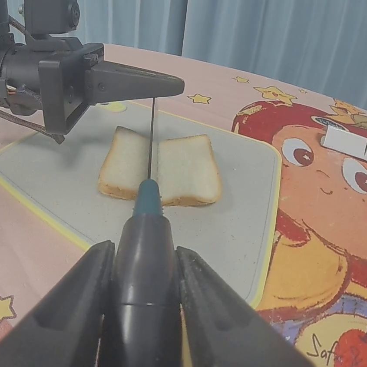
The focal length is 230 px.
Input: What's the distance to the spot at pixel x=148, y=67 from the camera position?
Output: around 16.8 in
Input: Of the two, the cutting board at x=50, y=186 and the spot at pixel x=302, y=70, which is closest to the camera?
Output: the cutting board at x=50, y=186
Input: How much distance lies between the spot at pixel x=112, y=140 and the cutting board at x=50, y=186, point to point?
Output: around 2.9 in
Input: I need the actual distance from the spot at pixel x=303, y=300 to the spot at pixel x=329, y=270, not the on-screen one.
Output: around 1.4 in
Input: From the camera's viewpoint, is the spot at pixel x=303, y=300 closer in than the spot at pixel x=265, y=10?
Output: yes
Input: Please determine whether the spot at pixel x=305, y=259 is closer to the camera than the spot at pixel x=112, y=140.
Output: yes
